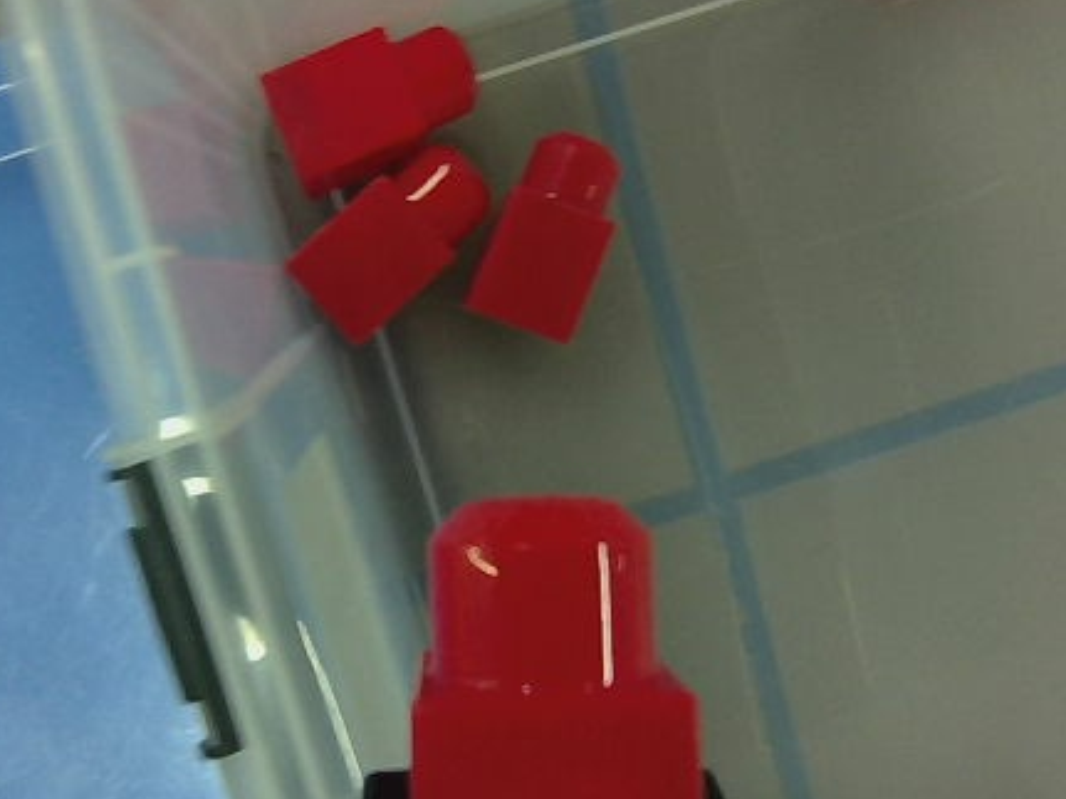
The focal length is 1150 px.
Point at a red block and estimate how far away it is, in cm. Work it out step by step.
Position in the image: (555, 775)
Endpoints: (414, 758), (698, 758)
Span in the image = 698 − 414 = 284 px
Real span ≈ 3.1 cm
Depth = focal length × real span / span in the image = 1150 × 3.1 / 284 = 12.6 cm
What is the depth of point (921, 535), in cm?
37.8
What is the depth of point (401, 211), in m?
0.314
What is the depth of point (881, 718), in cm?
38.5
